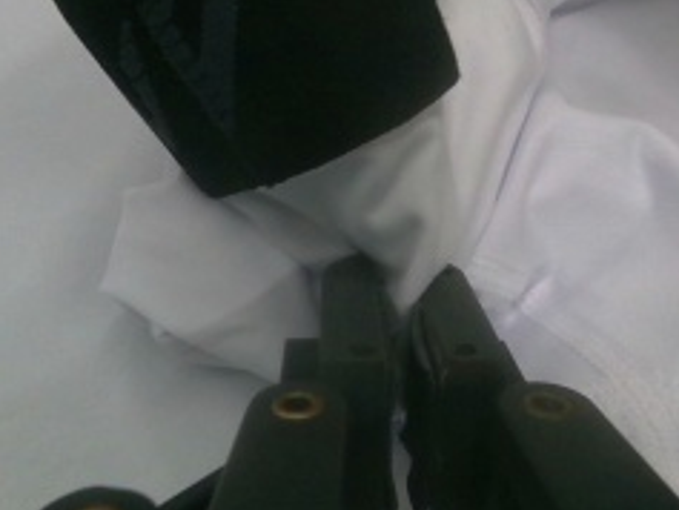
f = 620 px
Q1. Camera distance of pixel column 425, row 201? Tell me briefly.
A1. Around 9.6 cm.

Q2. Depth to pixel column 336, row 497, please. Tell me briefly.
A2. Its depth is about 5.8 cm.

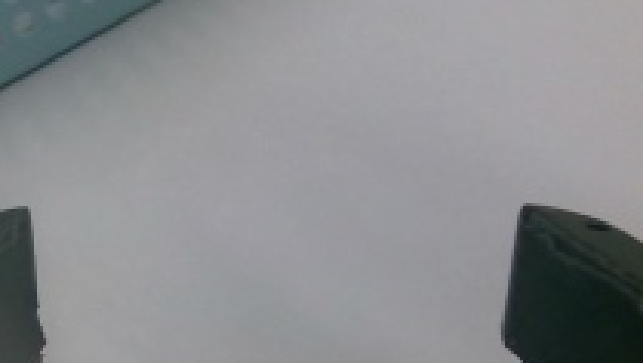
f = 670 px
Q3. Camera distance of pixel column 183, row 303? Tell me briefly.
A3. Around 19.3 cm.

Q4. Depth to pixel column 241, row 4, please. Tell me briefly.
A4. Its depth is about 29.1 cm.

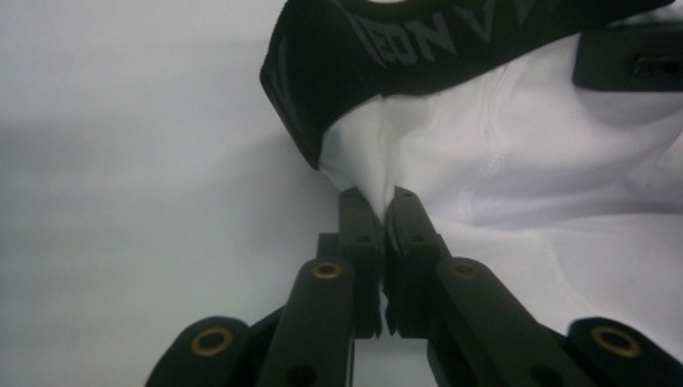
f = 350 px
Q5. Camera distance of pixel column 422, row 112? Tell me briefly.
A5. Around 11.9 cm.

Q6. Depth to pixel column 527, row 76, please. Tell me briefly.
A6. Its depth is about 12.4 cm.

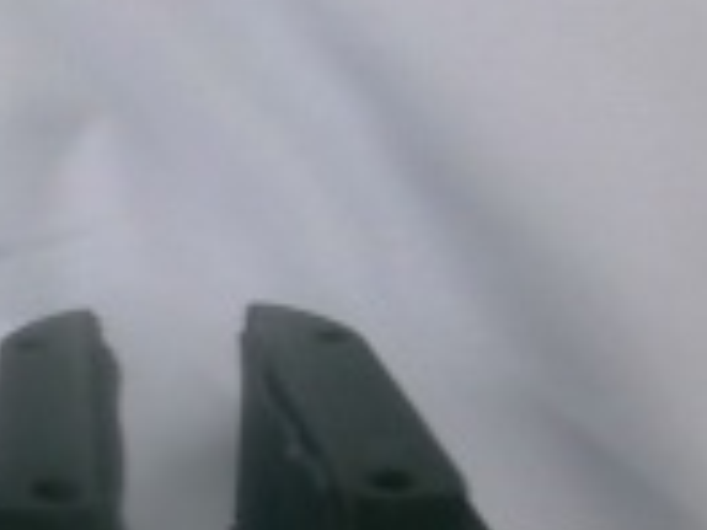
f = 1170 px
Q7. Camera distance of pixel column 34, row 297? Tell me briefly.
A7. Around 10.8 cm.

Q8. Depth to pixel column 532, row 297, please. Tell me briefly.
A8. Its depth is about 11.4 cm.

